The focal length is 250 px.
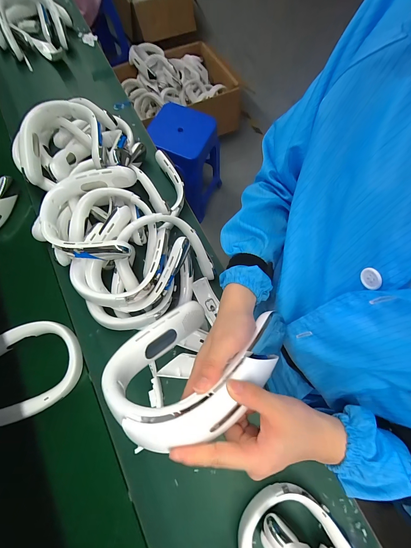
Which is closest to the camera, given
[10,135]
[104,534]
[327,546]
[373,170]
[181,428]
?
[373,170]

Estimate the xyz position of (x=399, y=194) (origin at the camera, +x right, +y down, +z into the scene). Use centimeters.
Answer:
(14.4, -5.9, 18.3)

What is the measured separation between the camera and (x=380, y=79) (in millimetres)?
184

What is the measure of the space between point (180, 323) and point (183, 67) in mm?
1949

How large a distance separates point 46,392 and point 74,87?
3.187 ft

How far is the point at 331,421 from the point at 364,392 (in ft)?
0.200

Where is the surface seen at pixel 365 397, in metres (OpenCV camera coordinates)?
(0.180, 0.139, 0.277)

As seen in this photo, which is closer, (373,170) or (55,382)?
(373,170)

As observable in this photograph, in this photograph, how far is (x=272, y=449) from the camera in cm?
21.5

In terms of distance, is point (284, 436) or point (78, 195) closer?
point (284, 436)

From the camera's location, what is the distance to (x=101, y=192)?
22.09 inches

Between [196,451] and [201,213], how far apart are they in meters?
1.680

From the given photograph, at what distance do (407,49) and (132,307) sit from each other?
0.506 m

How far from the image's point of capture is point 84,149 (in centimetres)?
69.2

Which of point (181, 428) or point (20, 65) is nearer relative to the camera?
point (181, 428)

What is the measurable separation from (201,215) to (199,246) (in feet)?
4.136

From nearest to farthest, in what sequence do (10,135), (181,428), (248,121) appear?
(181,428), (10,135), (248,121)

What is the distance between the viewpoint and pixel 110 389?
10.80 inches

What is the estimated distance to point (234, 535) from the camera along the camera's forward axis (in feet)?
1.573

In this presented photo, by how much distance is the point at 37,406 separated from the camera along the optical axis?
494 millimetres

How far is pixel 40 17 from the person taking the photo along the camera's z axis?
860 mm

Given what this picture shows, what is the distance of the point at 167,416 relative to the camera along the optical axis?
0.726 feet

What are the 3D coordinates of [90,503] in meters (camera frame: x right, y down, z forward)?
(-0.232, 0.461, 0.495)
